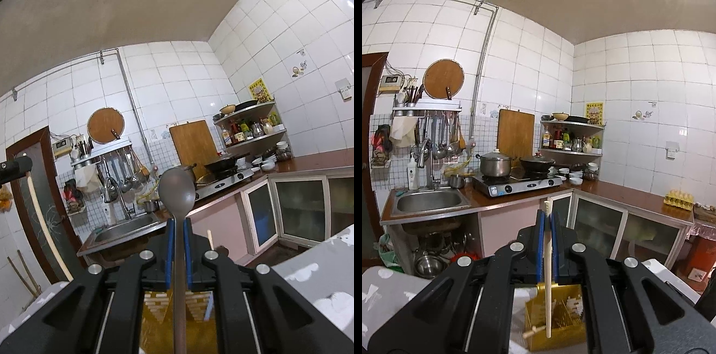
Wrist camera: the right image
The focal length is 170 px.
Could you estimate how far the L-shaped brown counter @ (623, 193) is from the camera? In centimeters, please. In camera coordinates, the L-shaped brown counter @ (623, 193) has a depth of 143.7 cm.
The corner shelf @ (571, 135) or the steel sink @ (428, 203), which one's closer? Depth-wise, of the steel sink @ (428, 203) and the corner shelf @ (571, 135), the nearer is the steel sink.
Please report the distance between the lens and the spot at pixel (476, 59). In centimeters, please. Seen from the camera, the spot at pixel (476, 59) lies at a depth of 119.5 cm.
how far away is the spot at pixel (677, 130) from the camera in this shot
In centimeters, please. The depth of the spot at pixel (677, 130) is 118.9 cm.
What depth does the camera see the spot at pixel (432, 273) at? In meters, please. From the viewpoint of this photo, the spot at pixel (432, 273) is 0.895 m away.
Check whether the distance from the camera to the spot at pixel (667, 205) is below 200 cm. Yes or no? Yes.
